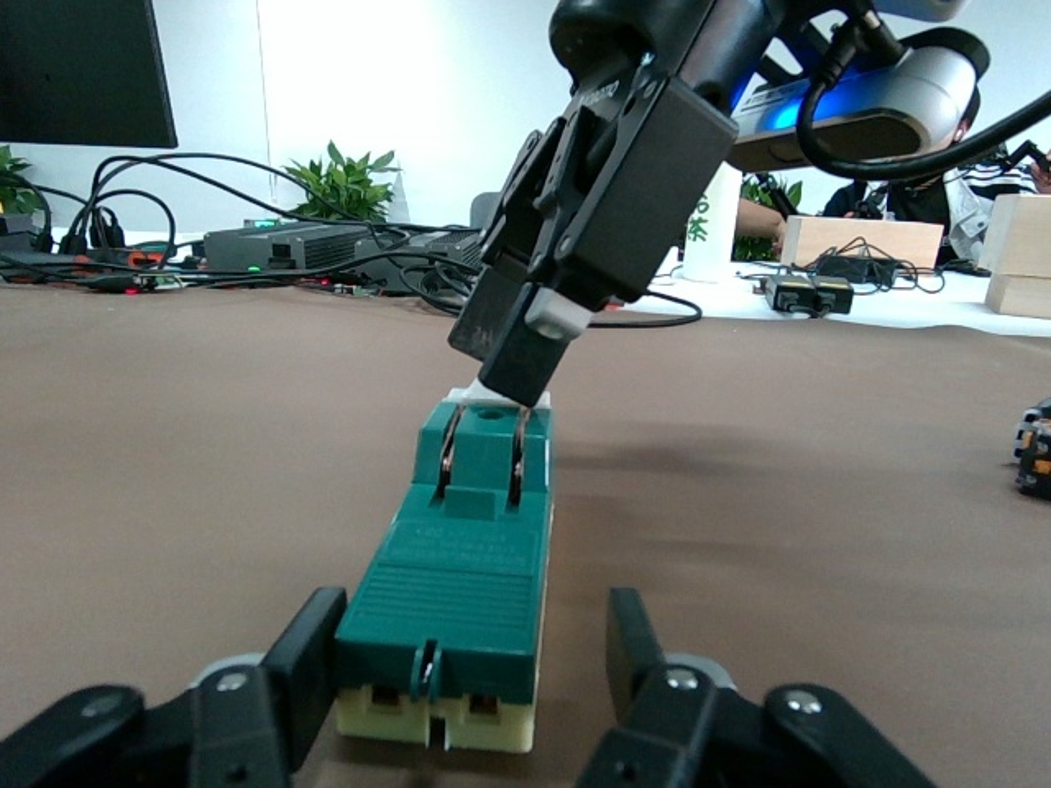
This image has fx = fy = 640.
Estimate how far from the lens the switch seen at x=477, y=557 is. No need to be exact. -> 16 cm.
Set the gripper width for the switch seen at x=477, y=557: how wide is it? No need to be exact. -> 4 cm.
